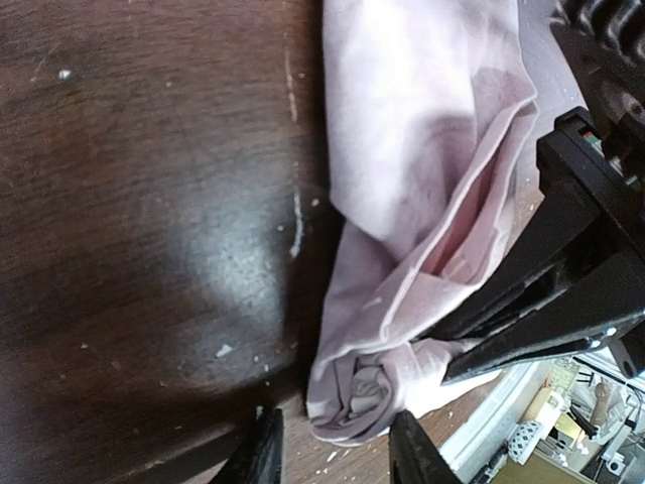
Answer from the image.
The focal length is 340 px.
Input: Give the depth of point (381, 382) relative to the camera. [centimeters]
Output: 9.1 cm, roughly.
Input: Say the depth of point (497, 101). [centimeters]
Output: Its depth is about 10.6 cm.
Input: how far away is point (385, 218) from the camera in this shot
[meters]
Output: That's 0.082 m.
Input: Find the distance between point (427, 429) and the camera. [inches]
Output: Somewhere near 7.8 in.
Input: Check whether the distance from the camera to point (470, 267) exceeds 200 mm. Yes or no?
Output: no
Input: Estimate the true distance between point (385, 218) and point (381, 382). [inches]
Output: Best guess: 1.8 in.
